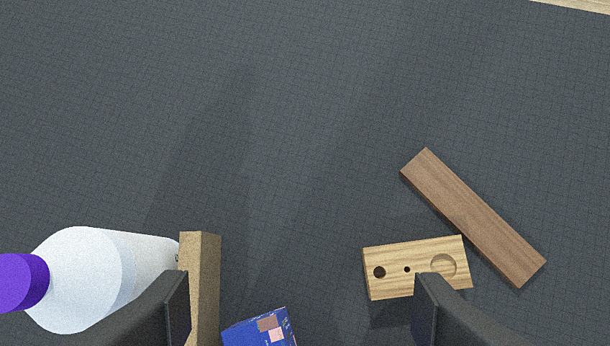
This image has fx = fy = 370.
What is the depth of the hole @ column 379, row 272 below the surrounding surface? 1.7cm
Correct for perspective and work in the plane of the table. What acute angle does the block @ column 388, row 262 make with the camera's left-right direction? 8°
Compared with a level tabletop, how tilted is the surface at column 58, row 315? 58°
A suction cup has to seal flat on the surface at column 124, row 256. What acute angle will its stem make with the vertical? 90°
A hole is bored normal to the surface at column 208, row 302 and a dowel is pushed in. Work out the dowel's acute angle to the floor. 0°
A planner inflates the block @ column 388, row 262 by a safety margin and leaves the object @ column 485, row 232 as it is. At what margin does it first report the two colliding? 0.7cm
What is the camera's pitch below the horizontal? 76°
